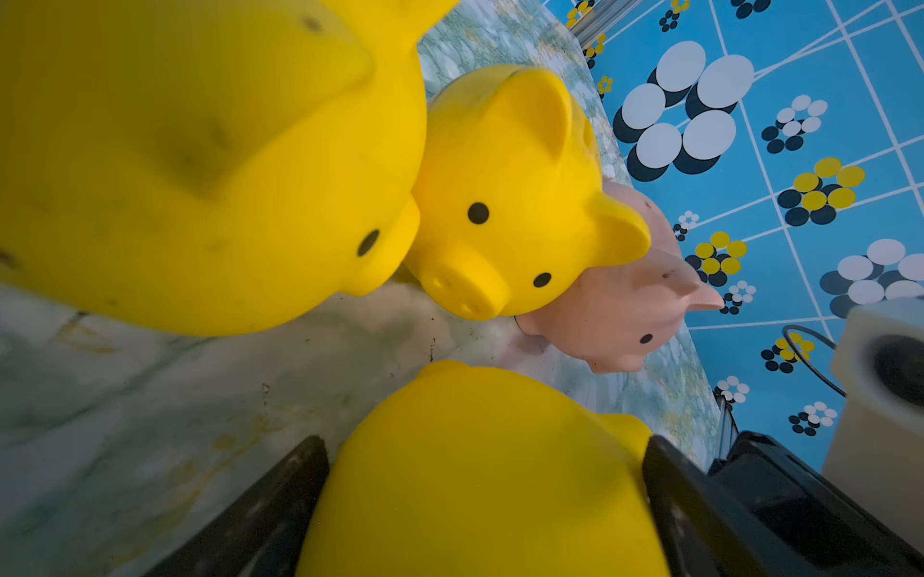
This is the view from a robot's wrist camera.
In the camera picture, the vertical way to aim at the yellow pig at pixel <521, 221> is up.
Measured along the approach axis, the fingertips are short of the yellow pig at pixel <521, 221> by 0.055 metres.
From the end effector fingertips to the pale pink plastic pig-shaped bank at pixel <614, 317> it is 0.117 metres.
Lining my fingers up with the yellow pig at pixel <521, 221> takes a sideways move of 0.017 metres to the right.
